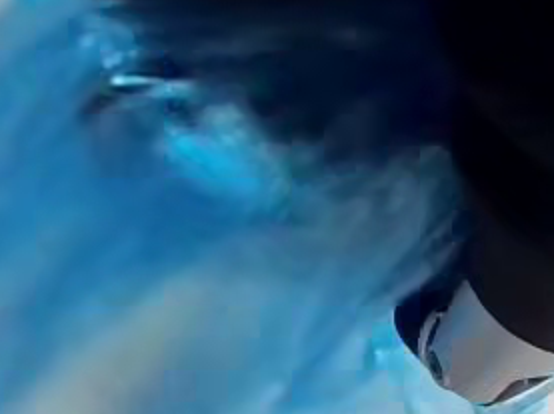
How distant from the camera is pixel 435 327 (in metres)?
0.11

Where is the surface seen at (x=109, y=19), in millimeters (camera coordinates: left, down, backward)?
(26, -30, -116)

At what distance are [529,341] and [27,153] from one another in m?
0.11

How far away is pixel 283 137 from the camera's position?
115 millimetres

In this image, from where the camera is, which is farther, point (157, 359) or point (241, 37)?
point (157, 359)

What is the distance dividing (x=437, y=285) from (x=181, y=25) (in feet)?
0.21

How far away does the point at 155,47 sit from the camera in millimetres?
115

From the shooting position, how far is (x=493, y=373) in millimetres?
101

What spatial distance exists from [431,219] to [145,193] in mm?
60

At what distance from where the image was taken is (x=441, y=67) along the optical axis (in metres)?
0.09

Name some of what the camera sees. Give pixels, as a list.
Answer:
- blue film (81, 395)

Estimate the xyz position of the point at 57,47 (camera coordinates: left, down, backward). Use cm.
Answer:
(3.7, -2.8, -12.8)

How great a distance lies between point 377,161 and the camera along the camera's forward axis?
11.1 centimetres

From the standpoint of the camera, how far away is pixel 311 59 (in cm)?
10.1

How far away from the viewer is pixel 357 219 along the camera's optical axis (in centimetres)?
11.9

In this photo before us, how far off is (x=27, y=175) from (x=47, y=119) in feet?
0.06

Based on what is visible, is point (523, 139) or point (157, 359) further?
point (157, 359)
